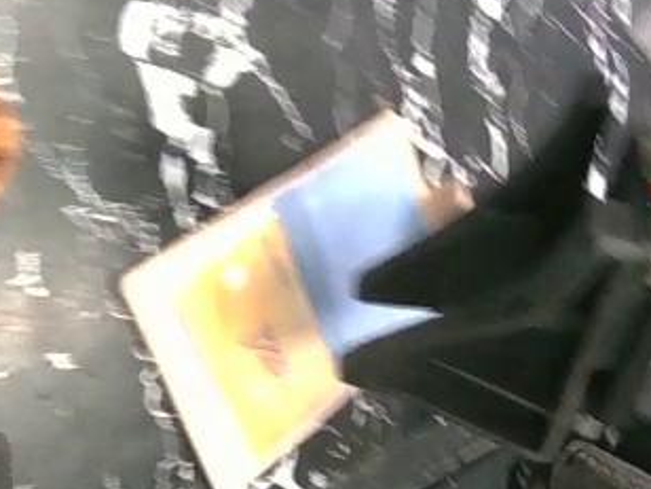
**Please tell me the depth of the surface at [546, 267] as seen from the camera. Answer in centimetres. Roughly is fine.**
28 cm.

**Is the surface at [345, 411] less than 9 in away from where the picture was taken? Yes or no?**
No.

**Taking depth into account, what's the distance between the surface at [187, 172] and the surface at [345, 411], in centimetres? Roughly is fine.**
14 cm.

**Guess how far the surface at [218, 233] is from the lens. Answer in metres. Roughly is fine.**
0.36 m.

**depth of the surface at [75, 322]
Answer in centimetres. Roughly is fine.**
33 cm.

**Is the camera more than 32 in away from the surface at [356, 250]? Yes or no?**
No.

